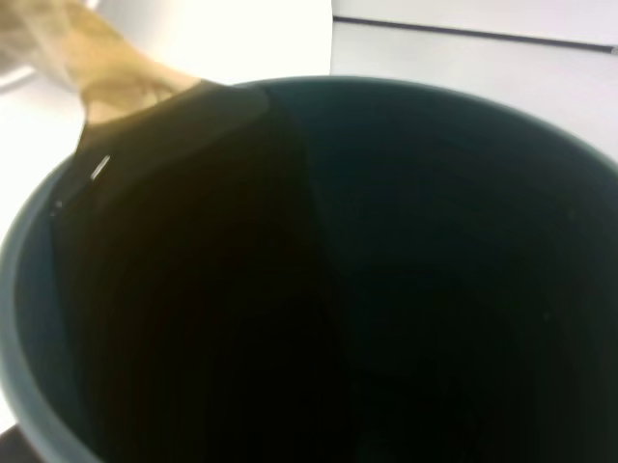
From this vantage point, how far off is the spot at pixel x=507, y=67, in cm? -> 31.9 centimetres
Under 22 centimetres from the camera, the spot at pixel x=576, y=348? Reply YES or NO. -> YES
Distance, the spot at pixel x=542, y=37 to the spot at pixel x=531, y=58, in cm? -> 1.2 centimetres
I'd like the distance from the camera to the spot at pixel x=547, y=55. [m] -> 0.310 metres
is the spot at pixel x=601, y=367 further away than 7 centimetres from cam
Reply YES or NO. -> YES
